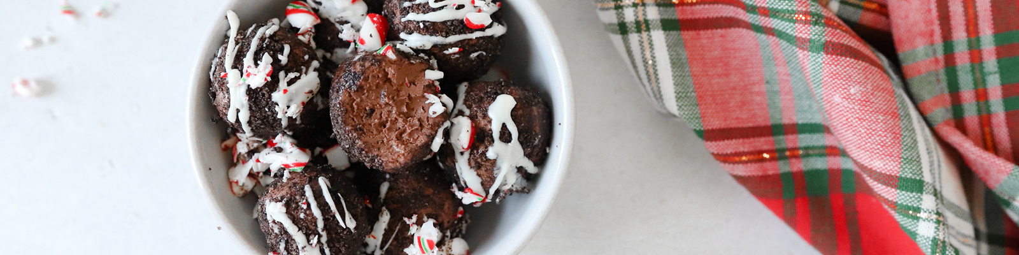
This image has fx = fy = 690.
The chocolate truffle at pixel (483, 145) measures 3.3cm across.
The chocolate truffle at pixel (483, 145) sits 18.0cm from the camera.
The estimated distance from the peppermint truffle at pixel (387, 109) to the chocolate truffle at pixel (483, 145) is 2.6cm.
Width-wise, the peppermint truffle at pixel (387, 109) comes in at 3.1cm.
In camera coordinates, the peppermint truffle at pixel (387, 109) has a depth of 17.5cm.
